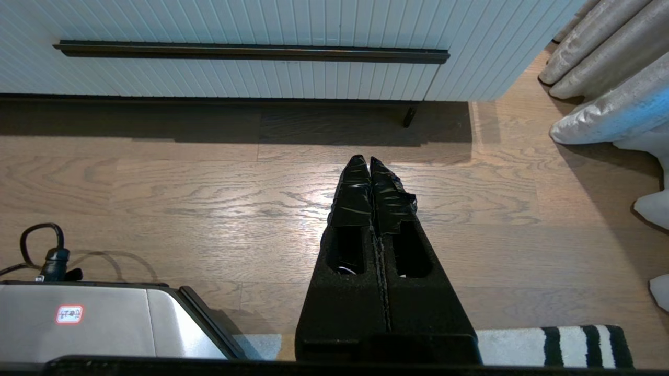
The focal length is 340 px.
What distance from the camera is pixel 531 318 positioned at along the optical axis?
0.652m

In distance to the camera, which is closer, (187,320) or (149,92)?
(187,320)

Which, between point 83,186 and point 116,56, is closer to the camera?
point 116,56

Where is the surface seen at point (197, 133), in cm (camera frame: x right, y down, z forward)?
(-31.5, -13.0, 76.9)

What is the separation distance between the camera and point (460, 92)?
0.630 m

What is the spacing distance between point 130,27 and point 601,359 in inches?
38.41

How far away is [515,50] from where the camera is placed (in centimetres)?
51.8

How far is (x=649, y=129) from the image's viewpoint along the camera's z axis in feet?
2.213

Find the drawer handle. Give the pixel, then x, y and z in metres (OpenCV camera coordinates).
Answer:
[251, 50], at (-0.129, -0.213, 0.513)

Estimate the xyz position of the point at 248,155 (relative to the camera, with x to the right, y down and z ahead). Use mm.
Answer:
(-196, -79, 755)

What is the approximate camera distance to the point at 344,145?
765 millimetres

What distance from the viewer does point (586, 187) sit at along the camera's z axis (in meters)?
0.749

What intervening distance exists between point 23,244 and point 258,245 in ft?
1.575

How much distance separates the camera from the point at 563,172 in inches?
29.79

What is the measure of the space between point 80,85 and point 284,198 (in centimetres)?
43.7

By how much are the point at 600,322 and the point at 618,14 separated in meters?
0.582

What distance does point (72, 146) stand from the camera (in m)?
0.759
